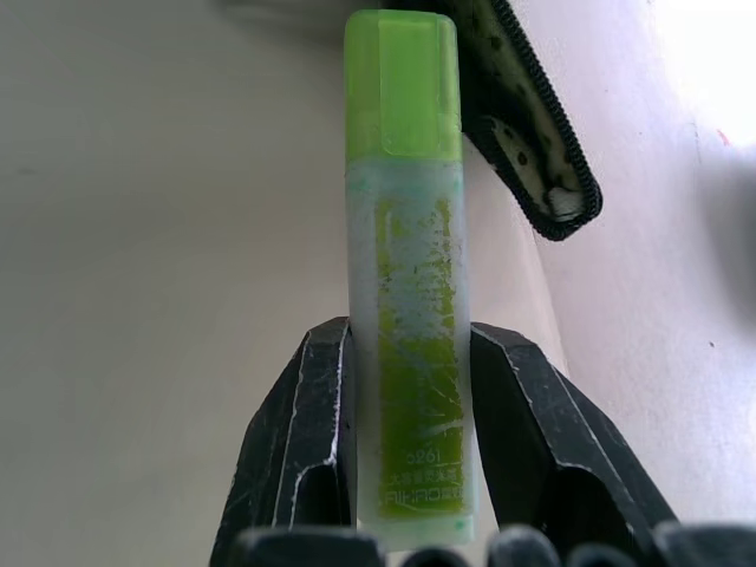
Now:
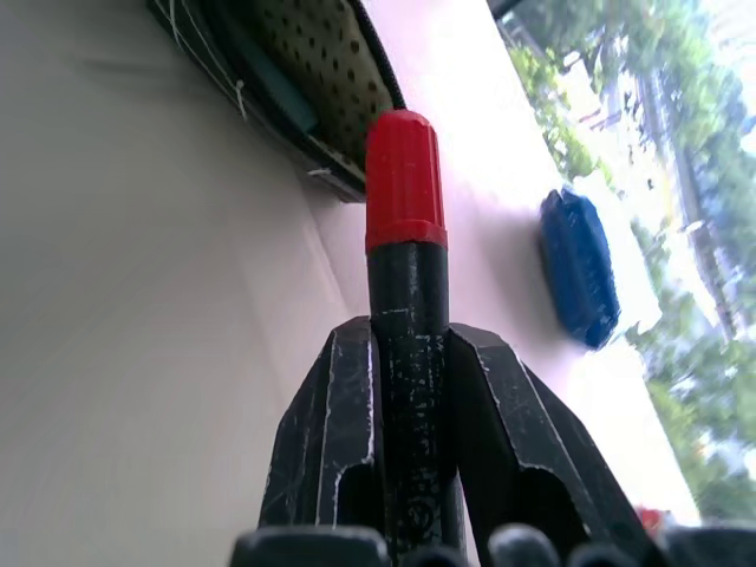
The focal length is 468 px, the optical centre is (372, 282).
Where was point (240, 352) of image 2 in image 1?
hidden
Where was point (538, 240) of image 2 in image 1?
out of view
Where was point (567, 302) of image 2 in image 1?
out of view
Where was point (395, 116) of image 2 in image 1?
moved
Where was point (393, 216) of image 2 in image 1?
moved
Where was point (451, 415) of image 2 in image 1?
on the gripper
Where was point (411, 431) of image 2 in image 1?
moved
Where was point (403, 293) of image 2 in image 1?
moved
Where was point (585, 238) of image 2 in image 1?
out of view
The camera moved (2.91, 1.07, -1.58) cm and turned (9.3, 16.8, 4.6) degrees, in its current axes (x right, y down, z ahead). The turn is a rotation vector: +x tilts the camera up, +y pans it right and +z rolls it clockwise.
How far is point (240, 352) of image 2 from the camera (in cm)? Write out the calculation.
Same point in image 1: hidden, so can't triangulate
Estimated depth ~ 17.4 cm
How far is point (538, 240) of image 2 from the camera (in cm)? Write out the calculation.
Same point in image 1: out of view, so can't triangulate
Estimated depth ~ 42.8 cm
